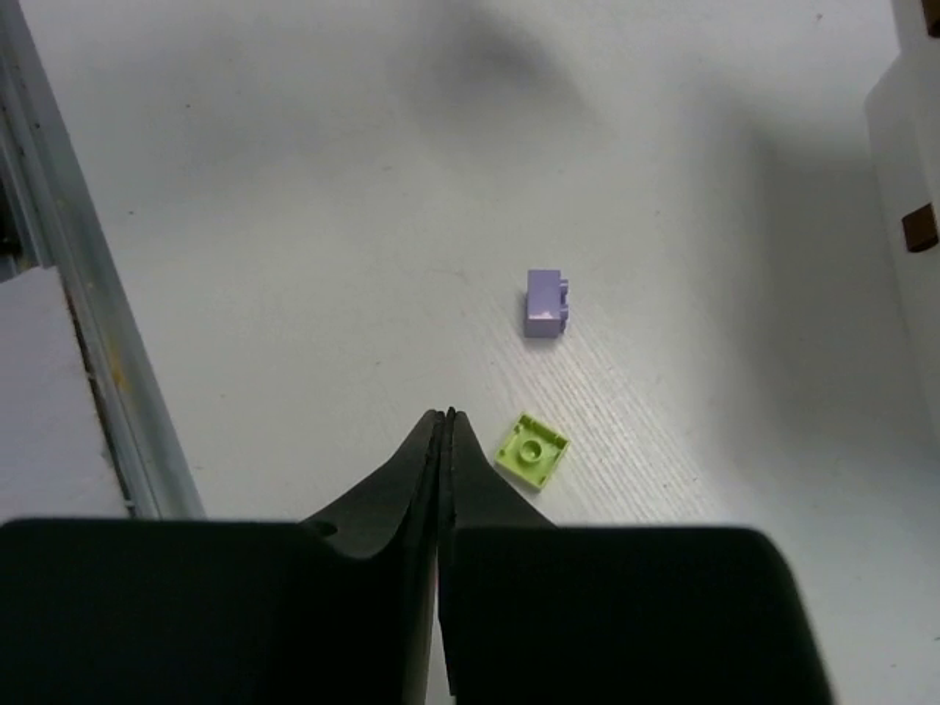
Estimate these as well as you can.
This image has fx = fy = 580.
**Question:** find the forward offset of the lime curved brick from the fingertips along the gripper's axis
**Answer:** Looks like 8.7 cm.

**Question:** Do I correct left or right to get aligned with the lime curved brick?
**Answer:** Looks like right.

